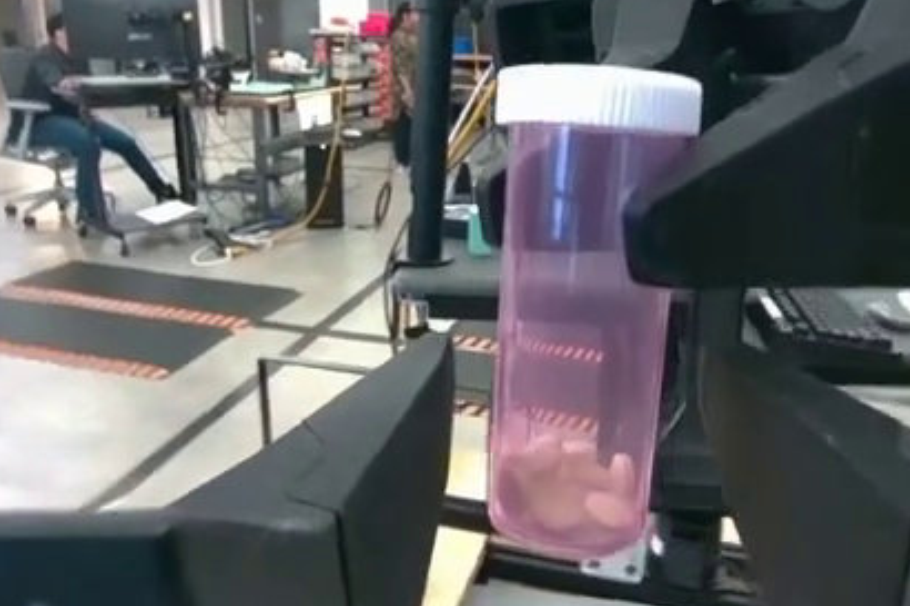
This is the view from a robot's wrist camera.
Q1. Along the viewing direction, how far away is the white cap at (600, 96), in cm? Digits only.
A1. 8.8

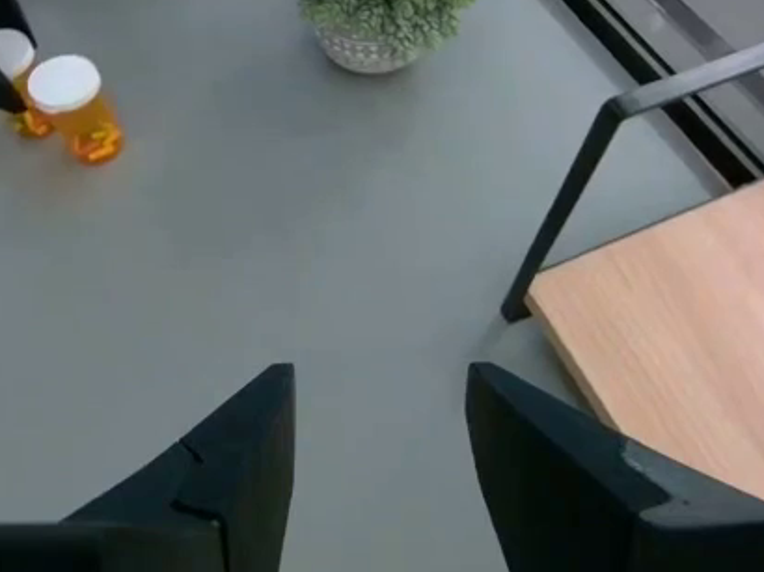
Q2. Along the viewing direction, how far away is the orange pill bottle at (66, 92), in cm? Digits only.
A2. 39.2

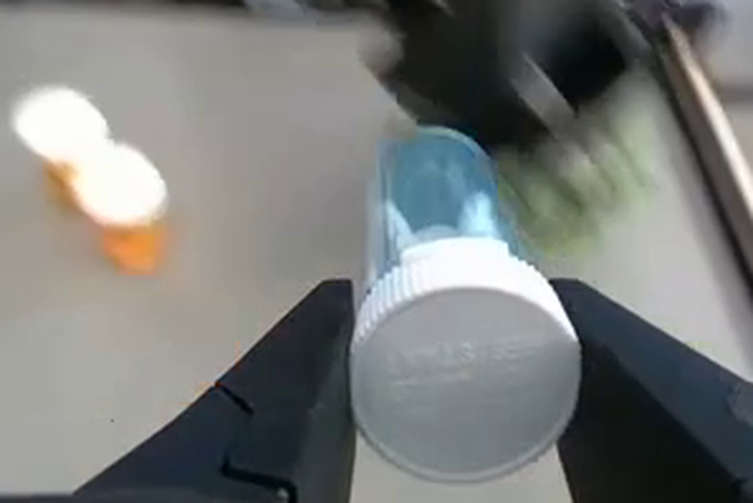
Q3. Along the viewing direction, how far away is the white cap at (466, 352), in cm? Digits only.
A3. 8.7

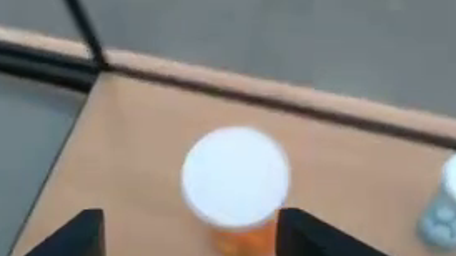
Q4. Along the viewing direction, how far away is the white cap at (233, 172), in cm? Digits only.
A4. 22.5

